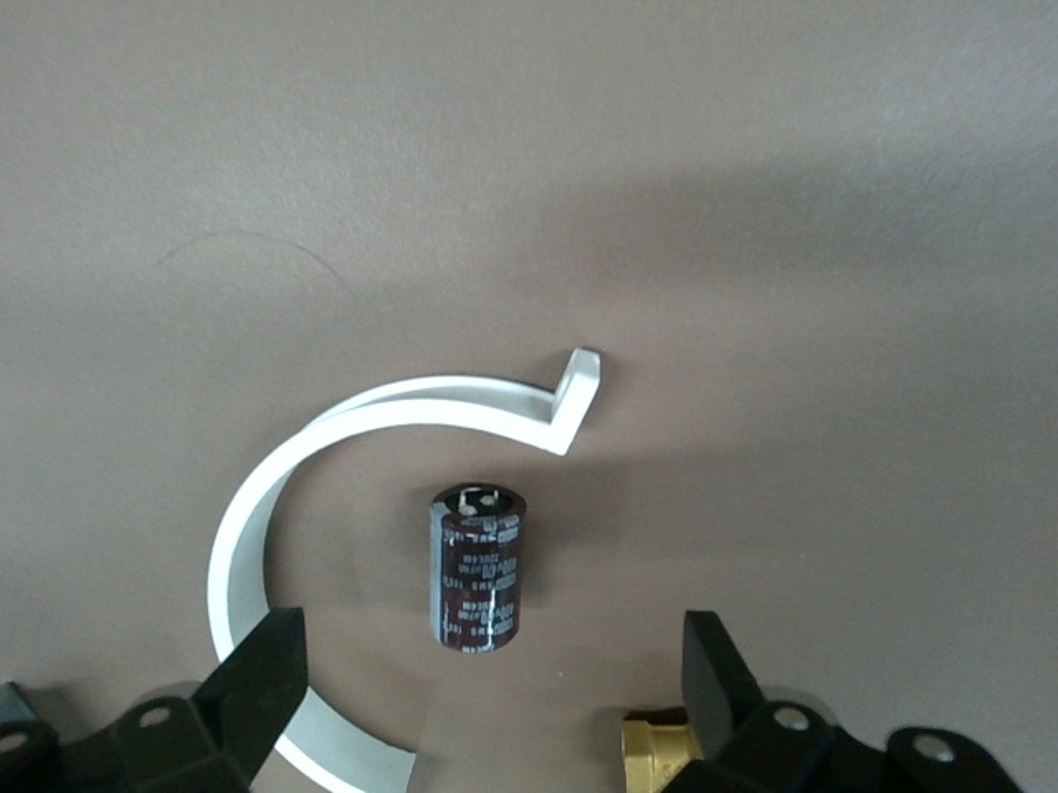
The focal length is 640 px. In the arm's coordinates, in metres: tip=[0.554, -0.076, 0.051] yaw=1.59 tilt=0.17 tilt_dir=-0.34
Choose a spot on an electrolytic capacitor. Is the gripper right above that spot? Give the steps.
Electrolytic capacitor: pixel (476, 569)
Spot straight below the gripper: (506, 581)
Offset right in the picture: about -0.008 m
Offset up in the picture: about 0.006 m
Picture right, in the arm's axes = (cos(yaw), sin(yaw)) = (cos(1.59), sin(1.59)) = (-0.019, 1.000)
Picture up, in the arm's axes = (-sin(yaw), cos(yaw)) = (-1.000, -0.019)
Move = offset right * picture right + offset up * picture up = -0.008 * (-0.019, 1.000) + 0.006 * (-1.000, -0.019) = (-0.006, -0.008) m
Target = tip + move = (0.554, -0.076) + (-0.006, -0.008) = (0.548, -0.084) m
Distance to move = sqrt((-0.006)^2 + (-0.008)^2) = 0.010 m
Lined up (within 0.02 m)? 0.010 < 0.02, so yes
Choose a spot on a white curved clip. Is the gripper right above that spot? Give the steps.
White curved clip: pixel (415, 405)
Spot straight below the gripper: (506, 581)
Offset right in the picture: about -0.024 m
Offset up in the picture: about 0.056 m
Picture right, in the arm's axes = (cos(yaw), sin(yaw)) = (cos(1.59), sin(1.59)) = (-0.019, 1.000)
Picture up, in the arm's axes = (-sin(yaw), cos(yaw)) = (-1.000, -0.019)
Move = offset right * picture right + offset up * picture up = -0.024 * (-0.019, 1.000) + 0.056 * (-1.000, -0.019) = (-0.056, -0.025) m
Target = tip + move = (0.554, -0.076) + (-0.056, -0.025) = (0.498, -0.101) m
Distance to move = sqrt((-0.056)^2 + (-0.025)^2) = 0.061 m
Lined up (within 0.02 m)? 0.061 >= 0.02, so no
